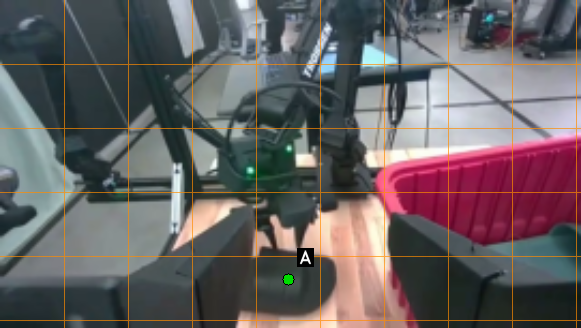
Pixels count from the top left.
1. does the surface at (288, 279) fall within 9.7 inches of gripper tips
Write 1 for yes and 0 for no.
0
